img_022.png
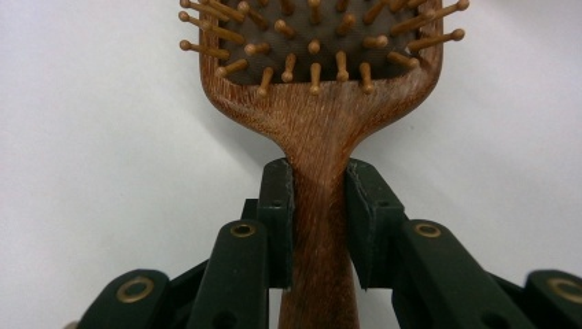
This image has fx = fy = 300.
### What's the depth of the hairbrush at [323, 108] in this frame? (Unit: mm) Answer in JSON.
{"result_mm": 85}

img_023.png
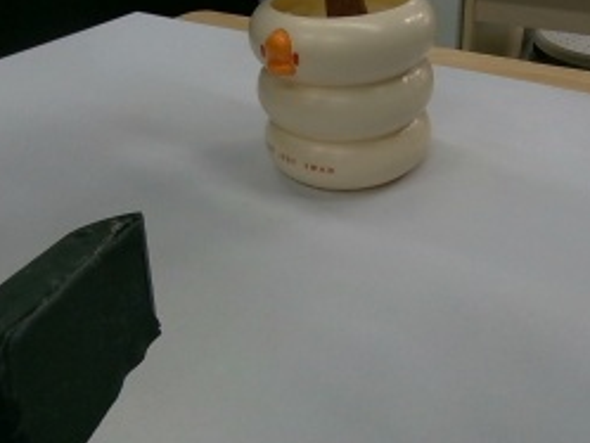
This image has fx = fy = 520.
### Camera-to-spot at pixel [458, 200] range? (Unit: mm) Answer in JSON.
{"result_mm": 283}

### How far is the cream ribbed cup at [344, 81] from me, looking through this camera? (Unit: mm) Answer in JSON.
{"result_mm": 257}

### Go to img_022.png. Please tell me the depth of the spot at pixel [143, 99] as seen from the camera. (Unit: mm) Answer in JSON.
{"result_mm": 134}

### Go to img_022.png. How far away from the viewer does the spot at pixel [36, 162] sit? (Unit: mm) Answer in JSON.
{"result_mm": 126}

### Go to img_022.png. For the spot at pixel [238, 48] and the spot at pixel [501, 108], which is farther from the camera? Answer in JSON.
{"result": "spot at pixel [501, 108]"}

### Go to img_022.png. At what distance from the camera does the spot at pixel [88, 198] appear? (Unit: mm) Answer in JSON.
{"result_mm": 123}

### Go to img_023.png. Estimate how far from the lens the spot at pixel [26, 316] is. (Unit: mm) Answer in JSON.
{"result_mm": 65}

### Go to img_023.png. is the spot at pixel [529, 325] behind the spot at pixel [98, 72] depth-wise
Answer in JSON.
{"result": false}

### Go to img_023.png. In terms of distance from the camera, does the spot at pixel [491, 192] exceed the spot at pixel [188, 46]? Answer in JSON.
{"result": false}

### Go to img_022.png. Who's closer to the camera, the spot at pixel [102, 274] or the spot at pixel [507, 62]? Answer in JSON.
{"result": "spot at pixel [102, 274]"}

